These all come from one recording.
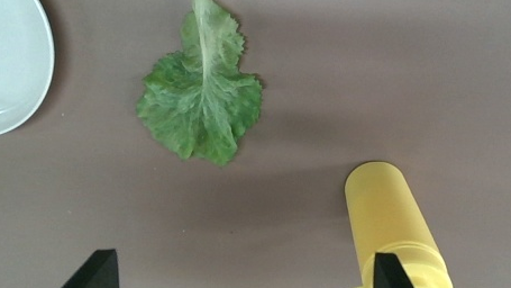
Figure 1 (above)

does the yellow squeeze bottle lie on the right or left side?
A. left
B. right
B.
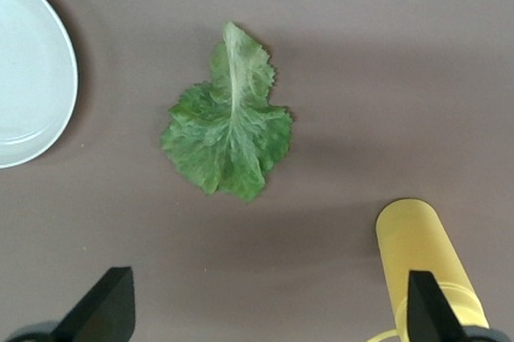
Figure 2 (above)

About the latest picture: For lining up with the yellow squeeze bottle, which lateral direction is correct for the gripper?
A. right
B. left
A.
